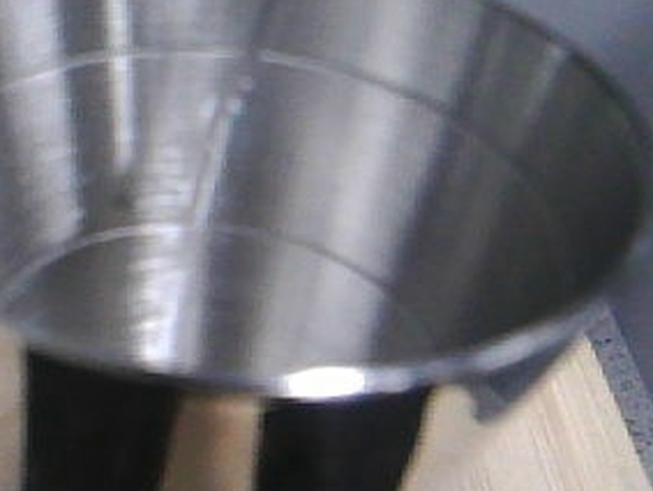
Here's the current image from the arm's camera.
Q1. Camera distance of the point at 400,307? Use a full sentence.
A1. The depth of the point at 400,307 is 12.8 cm.

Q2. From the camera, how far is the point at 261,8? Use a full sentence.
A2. The depth of the point at 261,8 is 12.0 cm.

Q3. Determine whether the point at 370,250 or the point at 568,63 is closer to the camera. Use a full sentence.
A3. The nearer to the camera, of the point at 370,250 and the point at 568,63, is the point at 568,63.

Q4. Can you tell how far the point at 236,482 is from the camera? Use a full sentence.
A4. The distance from the camera to the point at 236,482 is 6.4 cm.

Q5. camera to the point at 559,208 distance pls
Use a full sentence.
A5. The image puts the point at 559,208 at a depth of 10.7 cm.

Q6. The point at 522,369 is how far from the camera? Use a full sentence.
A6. Looking through the camera, the point at 522,369 is about 7.8 cm away.

